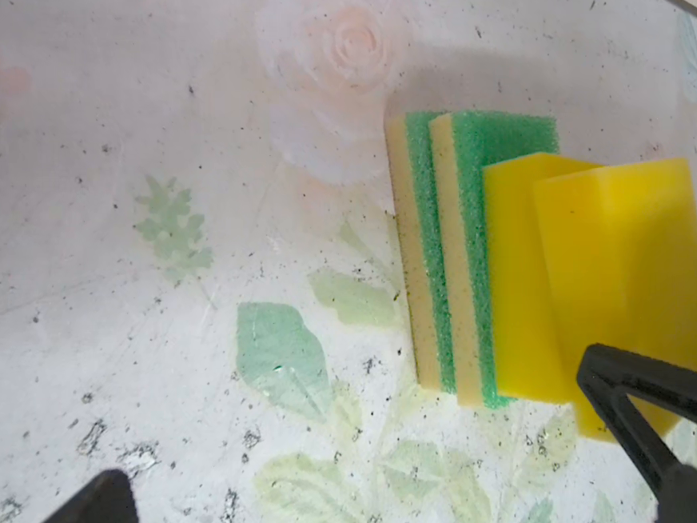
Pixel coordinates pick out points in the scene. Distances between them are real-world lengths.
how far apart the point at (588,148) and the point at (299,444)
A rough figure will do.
About 254 mm
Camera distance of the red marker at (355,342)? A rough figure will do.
Not in frame
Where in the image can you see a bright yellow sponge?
(516,273)
